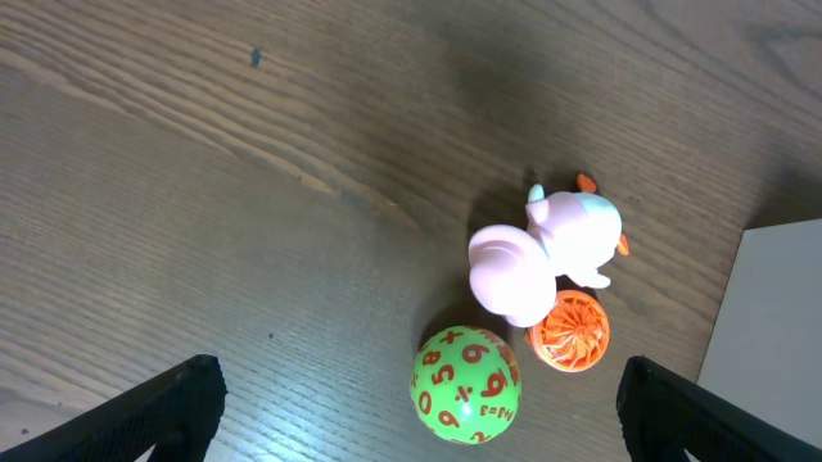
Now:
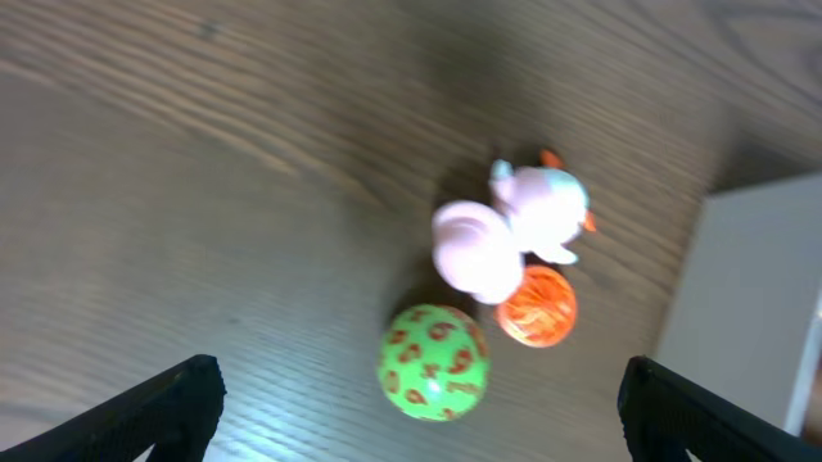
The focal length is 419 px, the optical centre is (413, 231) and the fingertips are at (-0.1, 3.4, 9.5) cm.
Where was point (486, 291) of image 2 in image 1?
[519, 315]
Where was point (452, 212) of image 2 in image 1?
[488, 235]
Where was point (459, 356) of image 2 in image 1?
[492, 379]
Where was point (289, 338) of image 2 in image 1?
[324, 354]
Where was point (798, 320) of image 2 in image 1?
out of view
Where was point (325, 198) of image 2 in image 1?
[363, 218]
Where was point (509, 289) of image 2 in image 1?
[542, 313]
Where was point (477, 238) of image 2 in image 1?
[512, 261]
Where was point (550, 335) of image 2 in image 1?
[582, 360]
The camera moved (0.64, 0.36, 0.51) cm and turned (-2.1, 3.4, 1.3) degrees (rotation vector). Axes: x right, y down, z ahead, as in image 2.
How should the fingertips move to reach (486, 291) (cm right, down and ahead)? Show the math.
Same point in image 1: (519, 315)
Lens distortion: small
Corrected for the turn = (519, 315) rotated by (2.1, -3.4, -1.3) degrees = (494, 296)
Shift in x = 494 - 486 = 8 px, too small to triangulate
Estimated depth ≈ 25.3 cm
Right of the camera = (x - centre x) × depth / focal length = (486 - 413) × 25.3 / 419 = 4.4 cm
Down from the camera = (y - centre y) × depth / focal length = (291 - 231) × 25.3 / 419 = 3.6 cm
From the fingertips = (right, down, depth) - fingertips = (4.4, 3.6, 25.3) - (-0.1, 3.4, 9.5) = (4.5, 0.2, 15.8) cm
Would the fingertips close on that exact spot? no
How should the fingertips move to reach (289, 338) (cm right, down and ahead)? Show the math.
Same point in image 1: (324, 354)
Lens distortion: small
Corrected for the turn = (324, 354) rotated by (2.1, -3.4, -1.3) degrees = (301, 341)
Shift in x = 301 - 289 = 12 px
Pixels from centre = 301 - 413 = -112 px
Depth = (focal length × move right - pixels from centre × move ahead) / shift = (419 × 0.64 - (-112) × 0.51) / 12 = (268.16 - (-57.12)) / 12 = 325.28 / 12 = 27.1 cm
Right of the camera = (x - centre x) × depth / focal length = (289 - 413) × 27.1 / 419 = -8.0 cm
Down from the camera = (y - centre y) × depth / focal length = (338 - 231) × 27.1 / 419 = 6.9 cm
From the fingertips = (right, down, depth) - fingertips = (-8.0, 6.9, 27.1) - (-0.1, 3.4, 9.5) = (-7.9, 3.5, 17.6) cm
Would the fingertips close on that exact spot? no
